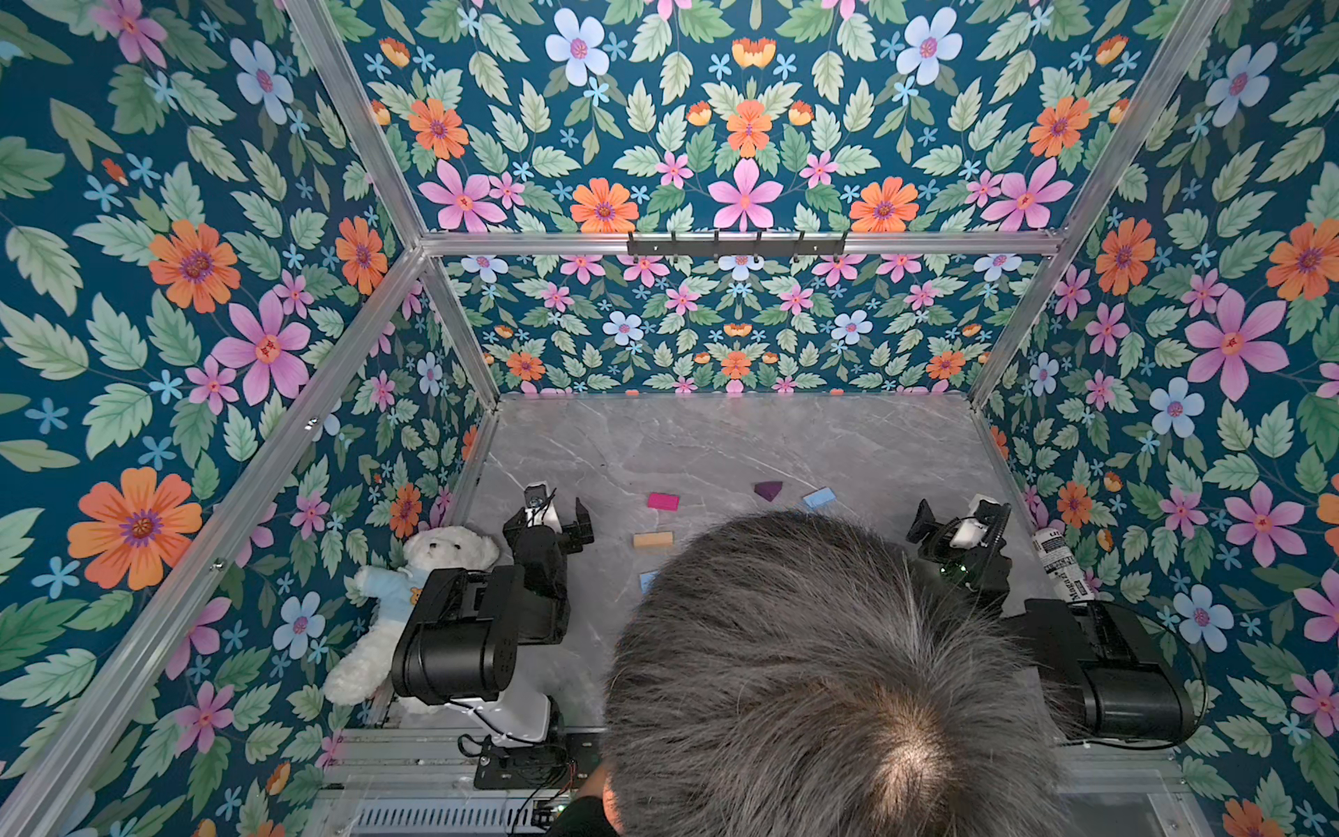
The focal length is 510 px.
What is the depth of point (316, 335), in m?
0.736
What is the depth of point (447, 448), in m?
1.096
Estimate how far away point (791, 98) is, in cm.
77.7
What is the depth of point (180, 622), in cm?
51.2
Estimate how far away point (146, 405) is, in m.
0.517
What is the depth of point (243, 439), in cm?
62.4
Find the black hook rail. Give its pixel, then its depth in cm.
(715, 247), 92.5 cm
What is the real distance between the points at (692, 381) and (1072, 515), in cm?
82.7
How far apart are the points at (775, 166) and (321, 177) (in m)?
0.687
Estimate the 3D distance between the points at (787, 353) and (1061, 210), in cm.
56.4
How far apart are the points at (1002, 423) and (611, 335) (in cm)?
91.8
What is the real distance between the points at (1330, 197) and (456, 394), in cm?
137.6
